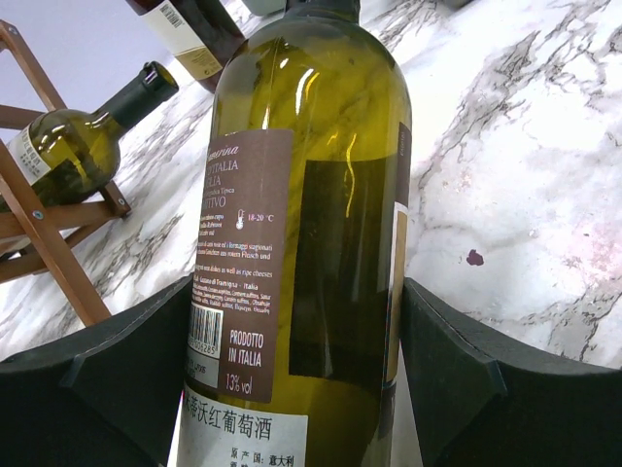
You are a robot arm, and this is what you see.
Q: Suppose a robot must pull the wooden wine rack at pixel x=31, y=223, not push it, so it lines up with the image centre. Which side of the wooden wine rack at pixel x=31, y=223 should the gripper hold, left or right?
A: right
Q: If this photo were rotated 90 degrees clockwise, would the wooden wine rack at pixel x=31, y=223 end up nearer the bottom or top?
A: top
